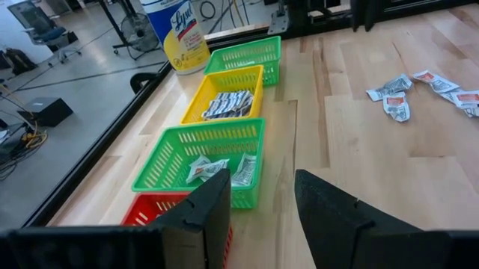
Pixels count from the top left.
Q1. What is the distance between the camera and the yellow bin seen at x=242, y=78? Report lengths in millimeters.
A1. 455 millimeters

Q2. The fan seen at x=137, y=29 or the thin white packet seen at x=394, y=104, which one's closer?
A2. the thin white packet

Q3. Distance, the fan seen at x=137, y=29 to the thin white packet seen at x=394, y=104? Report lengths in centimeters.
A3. 395.1 centimeters

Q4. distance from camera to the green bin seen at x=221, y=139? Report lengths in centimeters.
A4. 35.0 centimeters

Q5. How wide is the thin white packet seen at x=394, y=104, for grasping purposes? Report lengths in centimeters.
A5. 3.2 centimeters

